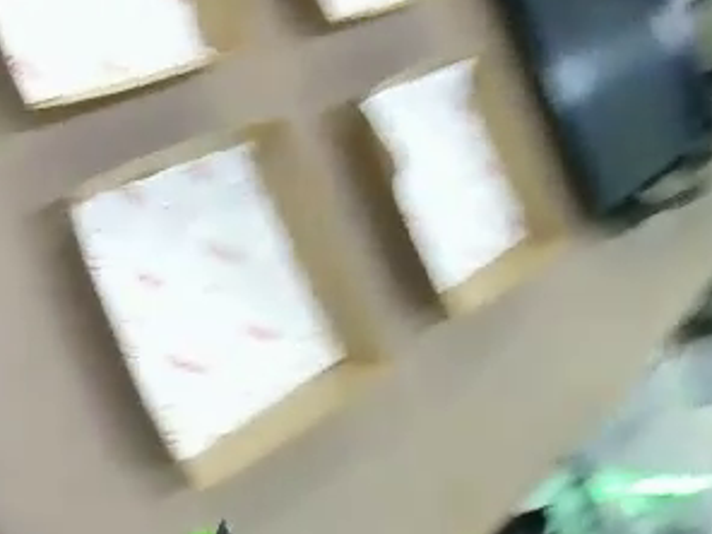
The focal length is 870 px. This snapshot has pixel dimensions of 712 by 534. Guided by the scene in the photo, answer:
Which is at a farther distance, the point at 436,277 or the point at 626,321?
the point at 626,321

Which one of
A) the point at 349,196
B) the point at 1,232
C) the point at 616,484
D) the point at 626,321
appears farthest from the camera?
the point at 616,484

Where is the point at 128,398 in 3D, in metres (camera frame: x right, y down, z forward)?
(-0.106, 0.060, 0.394)

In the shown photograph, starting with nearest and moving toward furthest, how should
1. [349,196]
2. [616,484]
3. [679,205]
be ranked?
[349,196], [679,205], [616,484]

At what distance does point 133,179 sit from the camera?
41.4cm

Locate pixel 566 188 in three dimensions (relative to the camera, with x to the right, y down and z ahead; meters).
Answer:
(0.161, -0.061, 0.657)

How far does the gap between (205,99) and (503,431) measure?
0.924 ft

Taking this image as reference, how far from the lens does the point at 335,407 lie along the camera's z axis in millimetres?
444

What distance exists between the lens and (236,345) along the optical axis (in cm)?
43.9

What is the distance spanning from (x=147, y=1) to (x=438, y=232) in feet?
0.75

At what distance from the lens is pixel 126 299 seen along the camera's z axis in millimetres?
401

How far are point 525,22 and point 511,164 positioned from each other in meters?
0.12

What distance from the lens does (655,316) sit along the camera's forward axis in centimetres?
70.4

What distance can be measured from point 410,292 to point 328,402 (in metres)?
0.11

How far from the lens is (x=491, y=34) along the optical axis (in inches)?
24.69

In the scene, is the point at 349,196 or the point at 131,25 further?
the point at 349,196

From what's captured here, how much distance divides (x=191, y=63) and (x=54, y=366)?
0.17 metres

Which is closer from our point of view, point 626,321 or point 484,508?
point 484,508

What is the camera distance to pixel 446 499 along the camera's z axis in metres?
0.51

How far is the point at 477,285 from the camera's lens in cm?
54.9

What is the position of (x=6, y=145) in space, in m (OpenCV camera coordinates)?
(-0.162, -0.055, 0.378)

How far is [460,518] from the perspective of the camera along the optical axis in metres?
0.51

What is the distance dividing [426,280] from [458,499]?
0.14 metres
